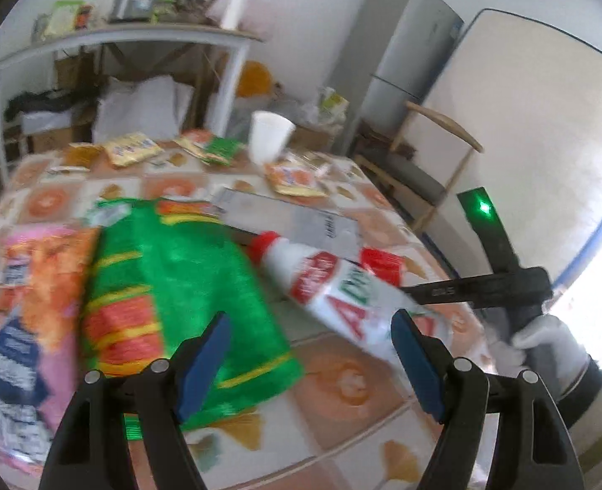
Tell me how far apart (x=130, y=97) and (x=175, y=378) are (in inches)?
55.16

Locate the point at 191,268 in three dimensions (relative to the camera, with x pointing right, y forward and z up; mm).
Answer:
(-78, 171, -17)

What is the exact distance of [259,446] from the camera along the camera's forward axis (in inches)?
5.39

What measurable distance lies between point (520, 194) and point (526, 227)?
18.0cm

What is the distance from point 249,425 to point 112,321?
121mm

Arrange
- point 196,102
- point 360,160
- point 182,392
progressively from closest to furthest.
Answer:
point 182,392 → point 360,160 → point 196,102

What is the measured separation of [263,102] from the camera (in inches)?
55.19

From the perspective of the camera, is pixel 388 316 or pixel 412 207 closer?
pixel 388 316

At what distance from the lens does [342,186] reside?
504 mm

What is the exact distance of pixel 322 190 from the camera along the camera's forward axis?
1.496ft

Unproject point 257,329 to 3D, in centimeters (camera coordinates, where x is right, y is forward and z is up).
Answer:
(-3.1, 17.4, -5.9)

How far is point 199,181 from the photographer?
0.354 meters

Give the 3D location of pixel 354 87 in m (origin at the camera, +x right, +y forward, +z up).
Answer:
(0.388, 1.638, 1.177)

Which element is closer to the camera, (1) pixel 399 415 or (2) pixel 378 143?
(1) pixel 399 415

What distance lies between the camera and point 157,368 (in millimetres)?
69

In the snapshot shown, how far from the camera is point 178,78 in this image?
47.30 inches

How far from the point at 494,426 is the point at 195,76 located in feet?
6.081

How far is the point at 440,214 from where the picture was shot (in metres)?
1.437

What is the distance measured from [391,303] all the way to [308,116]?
1.506 metres

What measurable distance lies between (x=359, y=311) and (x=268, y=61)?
216.9 cm

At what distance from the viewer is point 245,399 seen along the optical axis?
0.483 ft

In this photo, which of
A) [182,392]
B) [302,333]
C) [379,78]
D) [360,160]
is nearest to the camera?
[182,392]

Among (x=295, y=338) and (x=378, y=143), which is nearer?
(x=295, y=338)
